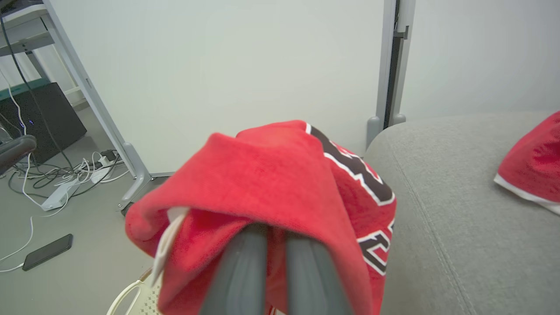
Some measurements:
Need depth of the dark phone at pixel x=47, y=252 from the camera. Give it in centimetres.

74 cm.

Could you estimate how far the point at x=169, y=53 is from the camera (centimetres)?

65 cm.

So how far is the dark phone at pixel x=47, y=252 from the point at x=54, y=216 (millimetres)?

256 mm.

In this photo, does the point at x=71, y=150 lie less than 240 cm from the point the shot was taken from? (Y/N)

Y.

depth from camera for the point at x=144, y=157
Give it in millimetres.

893 mm.

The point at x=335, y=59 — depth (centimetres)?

62 cm.

